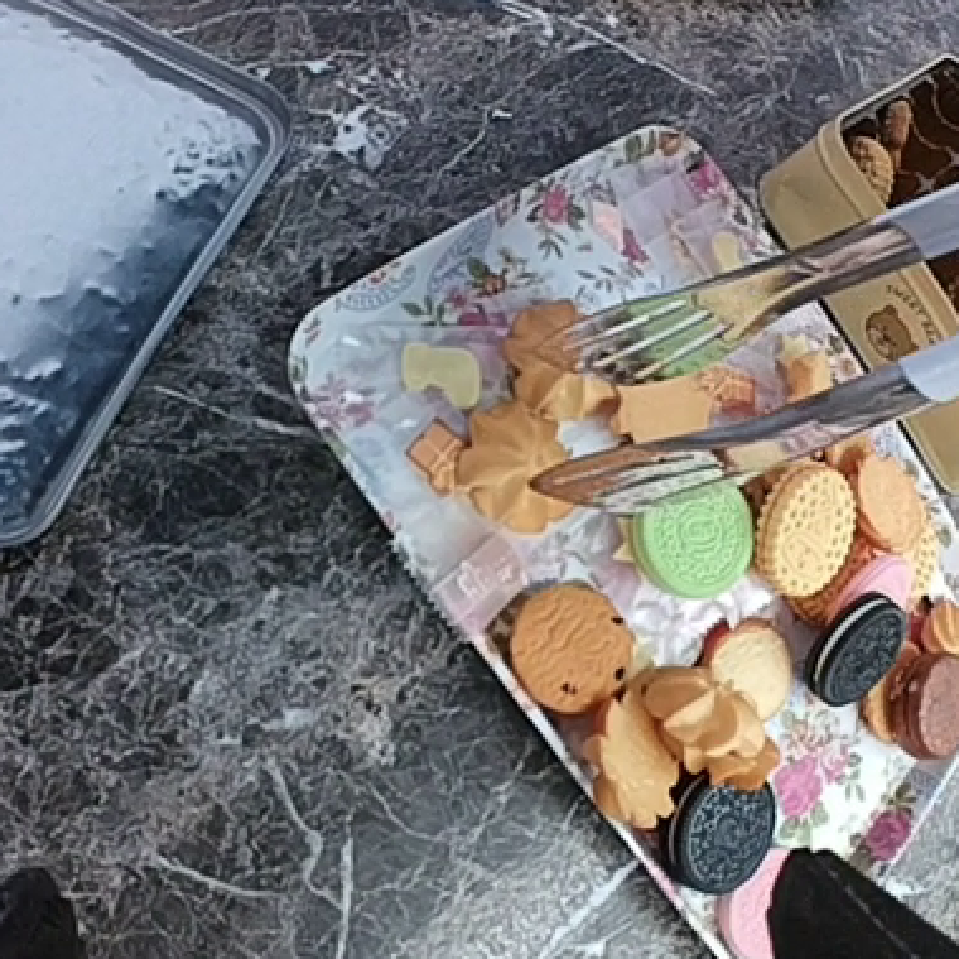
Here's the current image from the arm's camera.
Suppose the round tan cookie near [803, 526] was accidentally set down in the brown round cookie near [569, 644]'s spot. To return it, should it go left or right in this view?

Right.

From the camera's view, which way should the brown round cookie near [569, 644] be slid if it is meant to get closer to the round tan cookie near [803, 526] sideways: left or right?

Right.

